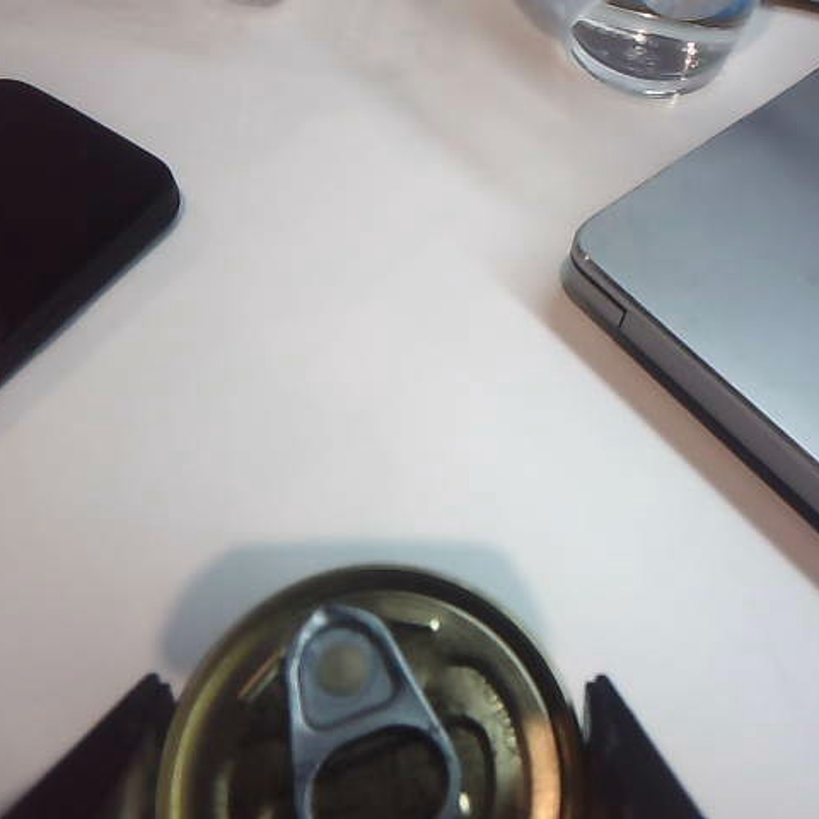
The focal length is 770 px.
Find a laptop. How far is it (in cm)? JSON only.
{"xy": [792, 273], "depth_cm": 20.8}
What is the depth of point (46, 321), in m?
0.207
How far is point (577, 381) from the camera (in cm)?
21.5
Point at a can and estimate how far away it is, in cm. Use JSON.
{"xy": [463, 729], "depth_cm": 9.9}
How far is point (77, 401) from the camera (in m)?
0.205
